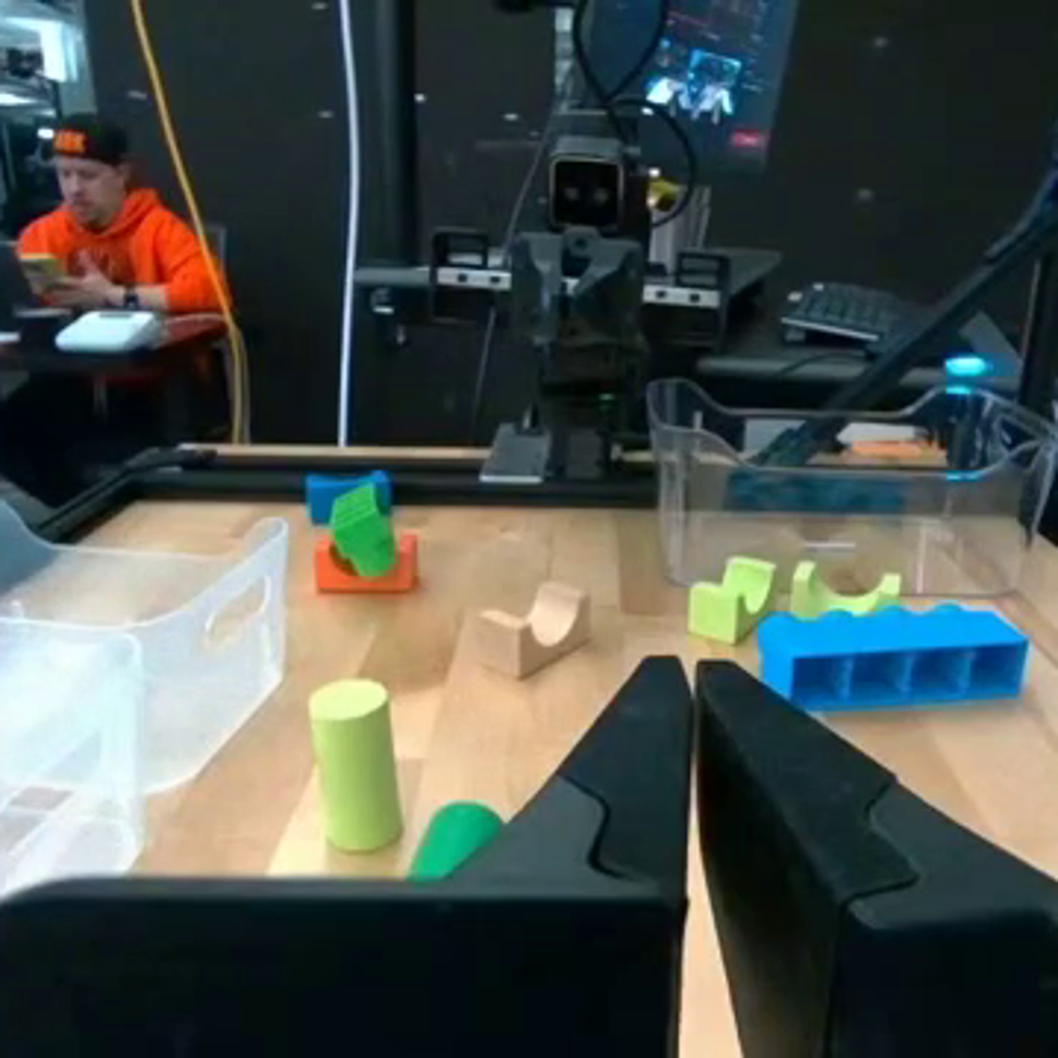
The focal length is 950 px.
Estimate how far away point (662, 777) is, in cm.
7.4
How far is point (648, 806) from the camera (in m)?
0.069
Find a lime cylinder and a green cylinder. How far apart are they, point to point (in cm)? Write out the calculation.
Lime cylinder: pixel (351, 721), depth ≈ 34.9 cm
Green cylinder: pixel (462, 827), depth ≈ 33.7 cm
Difference across the image ≈ 5.5 cm
Depth difference = 34.9 − 33.7 = 1.2 cm
Straight-line distance = √(difference across the image² + depth difference²) = √(5.5² + 1.2²) = 5.6 cm
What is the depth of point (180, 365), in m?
2.275
